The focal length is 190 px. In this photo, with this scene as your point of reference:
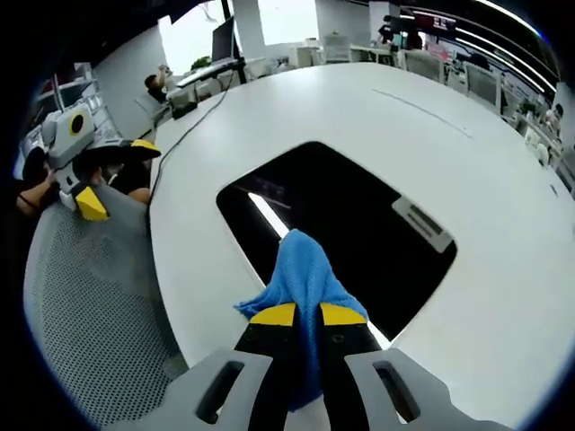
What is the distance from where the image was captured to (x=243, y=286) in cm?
14.6

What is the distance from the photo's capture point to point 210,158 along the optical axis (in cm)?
26.7

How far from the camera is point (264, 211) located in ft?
0.598

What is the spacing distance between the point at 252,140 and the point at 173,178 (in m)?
0.144

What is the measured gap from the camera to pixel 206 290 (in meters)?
0.146

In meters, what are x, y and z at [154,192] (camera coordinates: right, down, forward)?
(-0.238, -0.046, 0.245)

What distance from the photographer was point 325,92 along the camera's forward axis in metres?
0.389

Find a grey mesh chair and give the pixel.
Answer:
(91, 315)

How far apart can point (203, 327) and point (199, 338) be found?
0.45 inches

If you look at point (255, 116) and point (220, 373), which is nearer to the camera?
point (220, 373)

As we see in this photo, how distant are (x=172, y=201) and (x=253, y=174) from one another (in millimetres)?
123

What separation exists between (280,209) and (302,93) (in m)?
0.373

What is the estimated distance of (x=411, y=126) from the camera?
0.881 feet

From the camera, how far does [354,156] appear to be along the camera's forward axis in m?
0.224

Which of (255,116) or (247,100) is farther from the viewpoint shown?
(247,100)

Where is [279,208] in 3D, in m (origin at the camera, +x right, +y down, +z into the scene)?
(-0.018, -0.011, 0.182)

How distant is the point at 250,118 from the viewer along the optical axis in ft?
1.109

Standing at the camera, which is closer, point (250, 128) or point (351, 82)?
point (250, 128)
